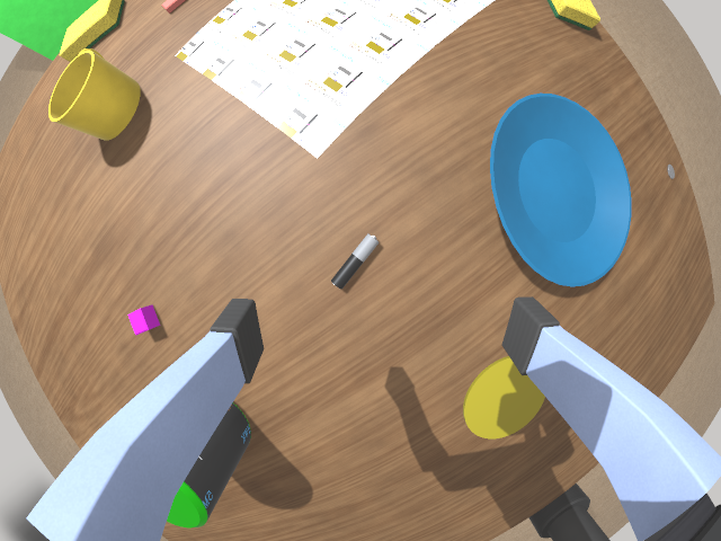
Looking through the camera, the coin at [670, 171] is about 202 mm away.
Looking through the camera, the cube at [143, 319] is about 200 mm away.
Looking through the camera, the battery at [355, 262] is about 205 mm away.
